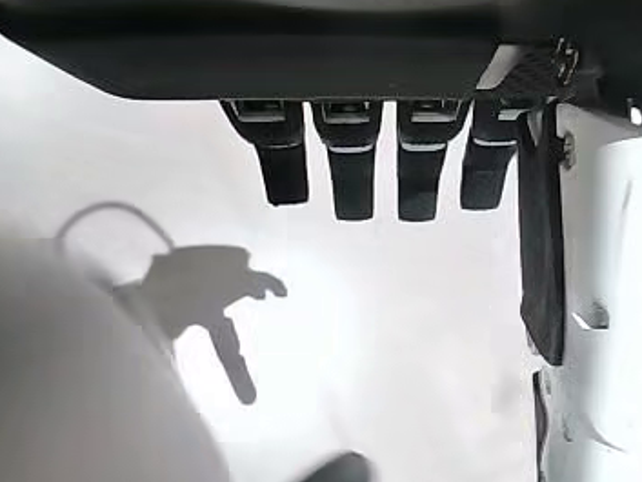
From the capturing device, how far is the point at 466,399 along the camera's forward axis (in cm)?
64.5

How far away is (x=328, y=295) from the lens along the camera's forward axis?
1.995 ft

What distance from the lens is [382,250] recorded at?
60.8cm

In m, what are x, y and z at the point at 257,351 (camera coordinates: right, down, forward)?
(-0.064, 0.114, 0.608)

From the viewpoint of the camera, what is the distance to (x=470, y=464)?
66.0cm

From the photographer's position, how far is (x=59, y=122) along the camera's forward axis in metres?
0.561

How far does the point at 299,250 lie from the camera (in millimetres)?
607

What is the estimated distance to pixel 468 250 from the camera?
0.609 metres

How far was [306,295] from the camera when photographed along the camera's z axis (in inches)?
23.95

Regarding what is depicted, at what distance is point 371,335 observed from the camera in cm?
62.1
